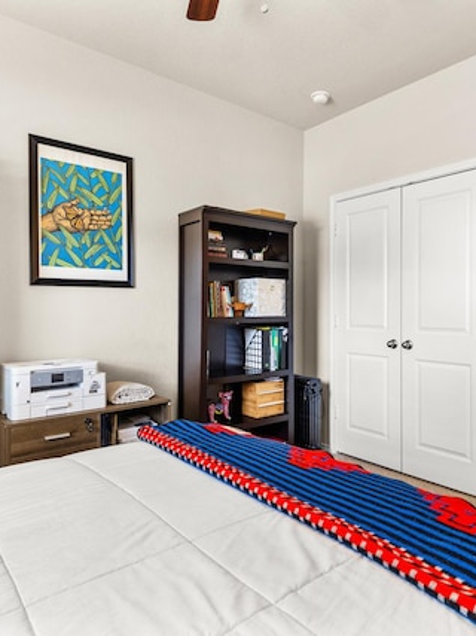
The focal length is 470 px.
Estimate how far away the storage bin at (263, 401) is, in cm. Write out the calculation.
Edge pixels: (241, 398), (285, 398)
Real size ≈ 30.8 cm
Apparent size = 285 − 241 = 44 px
Depth = focal length × real size / apparent size = 470 × 30.8 / 44 = 329.0 cm
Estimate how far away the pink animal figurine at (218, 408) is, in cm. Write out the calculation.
Edge pixels: (220, 390), (220, 423)
Real size ≈ 22.2 cm
Apparent size = 423 − 390 = 33 px
Depth = focal length × real size / apparent size = 470 × 22.2 / 33 = 316.2 cm
